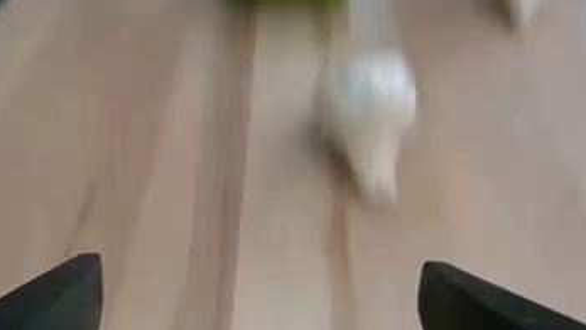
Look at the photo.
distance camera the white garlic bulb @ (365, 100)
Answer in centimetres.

25.6 centimetres

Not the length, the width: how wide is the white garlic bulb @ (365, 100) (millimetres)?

44 millimetres

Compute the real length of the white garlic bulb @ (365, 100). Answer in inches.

2.7 inches

